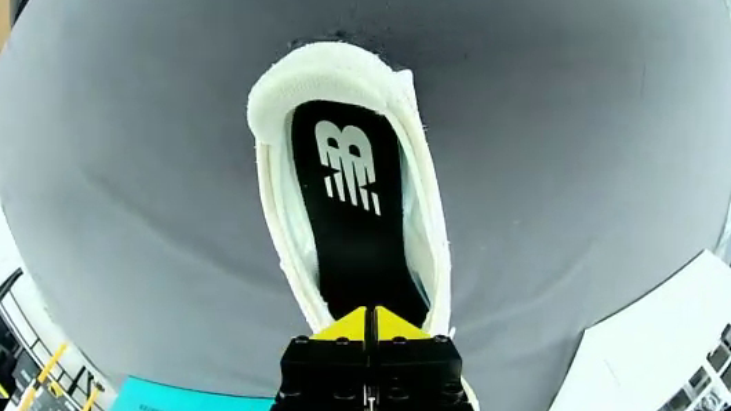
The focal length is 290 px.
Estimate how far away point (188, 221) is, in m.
0.216
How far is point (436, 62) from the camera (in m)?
0.178
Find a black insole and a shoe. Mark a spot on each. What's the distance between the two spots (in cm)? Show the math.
Black insole: pixel (345, 148), depth: about 15.7 cm
Shoe: pixel (352, 204), depth: about 17.0 cm
Offset across the image: about 3.1 cm
Depth offset = 17.0 - 15.7 = 1.3 cm
Straight-line distance = sqrt(offset across the image^2 + depth offset^2) = sqrt(3.1^2 + 1.3^2) = 3.4 cm
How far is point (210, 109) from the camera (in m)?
0.184
